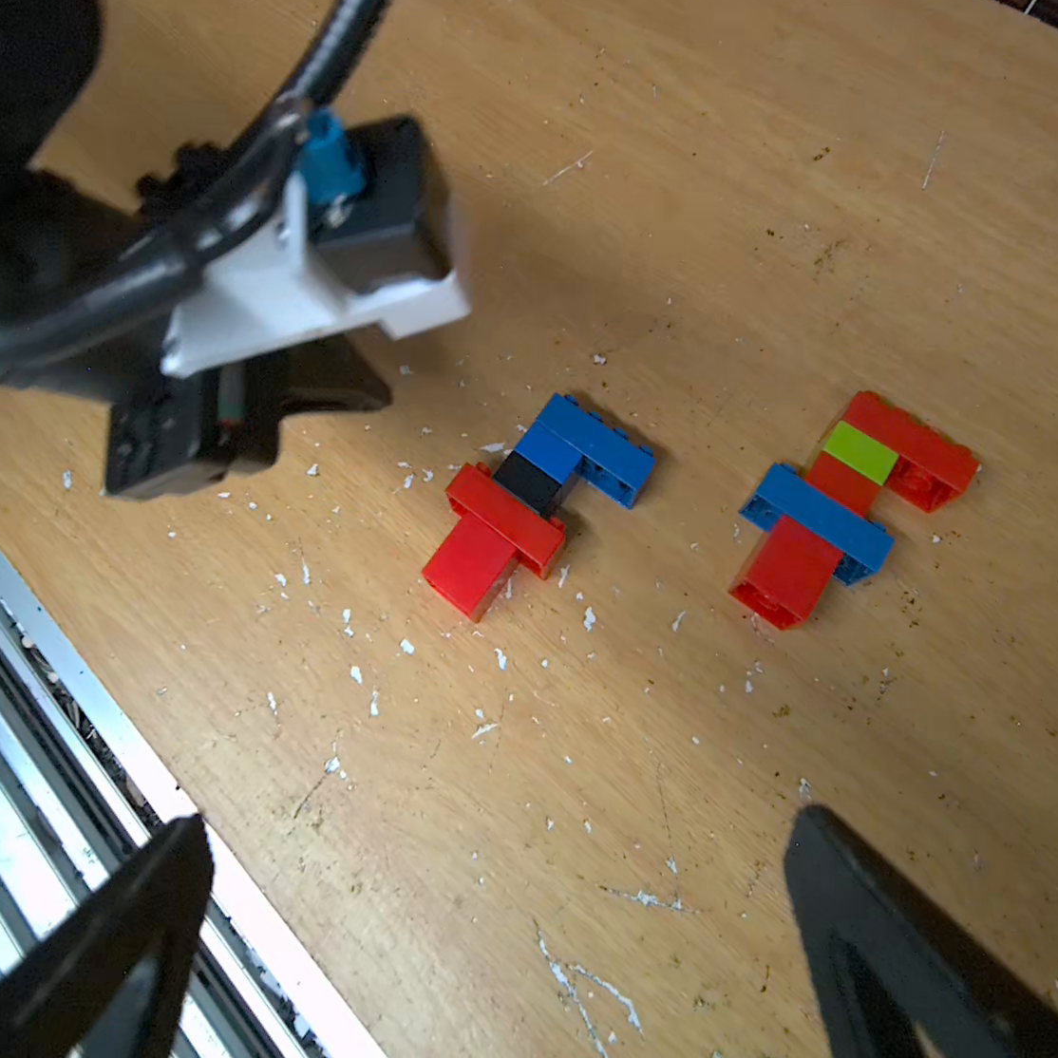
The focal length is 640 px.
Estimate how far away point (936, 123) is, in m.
0.413
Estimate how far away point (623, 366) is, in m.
0.377
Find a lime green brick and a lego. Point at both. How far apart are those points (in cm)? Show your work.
Lime green brick: at (854, 446), depth ≈ 31.7 cm
Lego: at (619, 462), depth ≈ 32.6 cm
Offset in the image plane ≈ 11.4 cm
Depth offset = 32.6 - 31.7 = 0.9 cm
Straight-line distance = sqrt(offset in the image plane^2 + depth offset^2) = sqrt(11.4^2 + 0.9^2) = 11.4 cm
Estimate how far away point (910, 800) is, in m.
0.293
